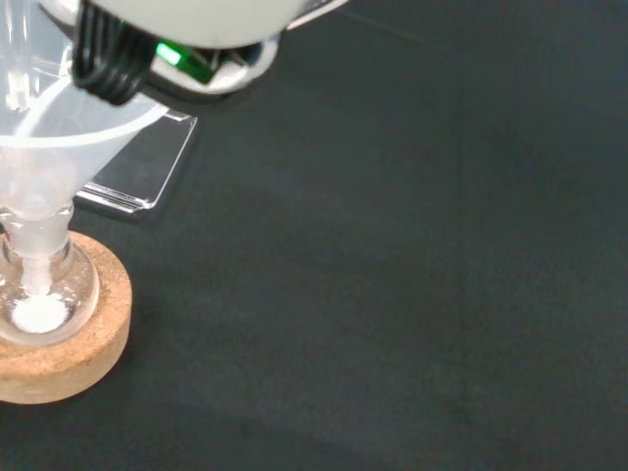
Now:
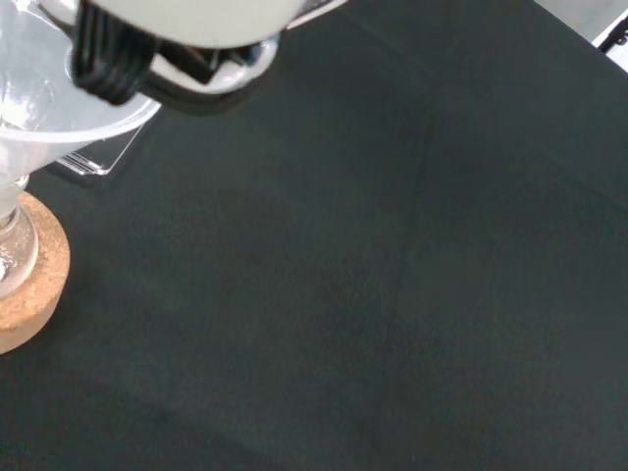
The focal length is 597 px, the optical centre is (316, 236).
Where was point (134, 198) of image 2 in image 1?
[183, 225]
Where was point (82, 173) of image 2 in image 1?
[131, 211]
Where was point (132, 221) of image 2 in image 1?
[185, 246]
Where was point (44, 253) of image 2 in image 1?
[106, 286]
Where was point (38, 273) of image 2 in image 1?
[103, 305]
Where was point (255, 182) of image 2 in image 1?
[296, 188]
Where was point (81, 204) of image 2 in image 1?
[135, 239]
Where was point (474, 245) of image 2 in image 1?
[533, 208]
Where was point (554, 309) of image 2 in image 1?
out of view
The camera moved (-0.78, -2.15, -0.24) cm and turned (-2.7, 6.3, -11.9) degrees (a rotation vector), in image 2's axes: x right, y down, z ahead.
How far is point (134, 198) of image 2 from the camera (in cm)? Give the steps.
Same point in image 1: (183, 225)
Lens distortion: small
With the camera's turn undone = (183, 225) rotated by (2.7, -6.3, 11.9) degrees = (120, 161)
Parallax in y = 161 - 198 = -37 px
Pixels from centre = 161 - 236 = -75 px
Depth = (focal length × move down - pixels from centre × move ahead) / parallax = (597 × (-2.15) - (-75) × (-0.24)) / (-37) = (-1283.55 - 18) / (-37) = -1301.55 / (-37) = 35.2 cm
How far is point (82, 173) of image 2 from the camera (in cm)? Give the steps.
Same point in image 1: (131, 211)
Lens distortion: small
With the camera's turn undone = (131, 211) rotated by (2.7, -6.3, 11.9) degrees = (68, 135)
Parallax in y = 135 - 173 = -38 px
Pixels from centre = 135 - 236 = -101 px
Depth = (focal length × move down - pixels from centre × move ahead) / parallax = (597 × (-2.15) - (-101) × (-0.24)) / (-38) = (-1283.55 - 24.24) / (-38) = -1307.79 / (-38) = 34.4 cm
